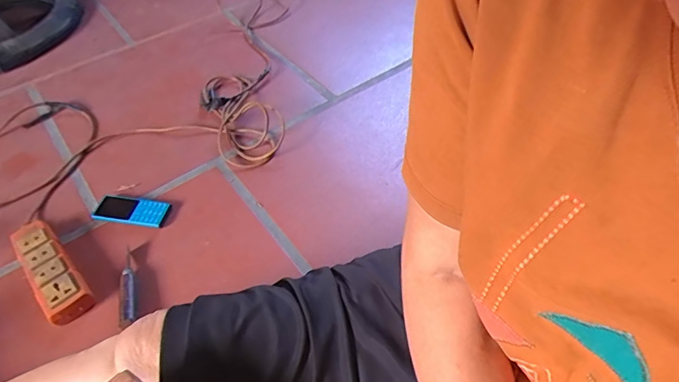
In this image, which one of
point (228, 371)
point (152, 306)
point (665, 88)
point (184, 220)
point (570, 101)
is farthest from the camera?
point (184, 220)

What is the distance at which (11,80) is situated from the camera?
3.568ft

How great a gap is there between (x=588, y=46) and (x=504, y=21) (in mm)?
36

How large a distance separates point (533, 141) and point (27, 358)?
72.2cm

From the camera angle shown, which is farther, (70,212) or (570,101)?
(70,212)

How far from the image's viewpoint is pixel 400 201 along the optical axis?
0.78 metres

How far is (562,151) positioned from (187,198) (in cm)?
71.3

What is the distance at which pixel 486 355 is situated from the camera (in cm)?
31.8

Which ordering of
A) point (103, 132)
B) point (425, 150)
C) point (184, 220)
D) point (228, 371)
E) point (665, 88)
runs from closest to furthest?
point (665, 88)
point (425, 150)
point (228, 371)
point (184, 220)
point (103, 132)

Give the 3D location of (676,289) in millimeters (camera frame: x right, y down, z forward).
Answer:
(154, 45, 206)

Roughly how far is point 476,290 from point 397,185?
0.51m

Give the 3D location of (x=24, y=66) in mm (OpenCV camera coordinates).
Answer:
(-757, -299, 1084)

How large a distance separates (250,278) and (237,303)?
0.23 m

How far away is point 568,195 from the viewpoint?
21.5cm

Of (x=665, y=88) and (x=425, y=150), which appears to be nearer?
(x=665, y=88)

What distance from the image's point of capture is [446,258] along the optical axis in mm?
329

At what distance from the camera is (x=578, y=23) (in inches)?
7.24

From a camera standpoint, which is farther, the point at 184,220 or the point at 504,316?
the point at 184,220

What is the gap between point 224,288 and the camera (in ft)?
2.29

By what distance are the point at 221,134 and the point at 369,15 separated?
573 mm

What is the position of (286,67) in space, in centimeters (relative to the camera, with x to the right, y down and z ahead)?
(-12.6, -29.5, 107.2)

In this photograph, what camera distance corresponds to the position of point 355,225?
2.487ft

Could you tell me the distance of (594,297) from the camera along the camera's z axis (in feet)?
0.78
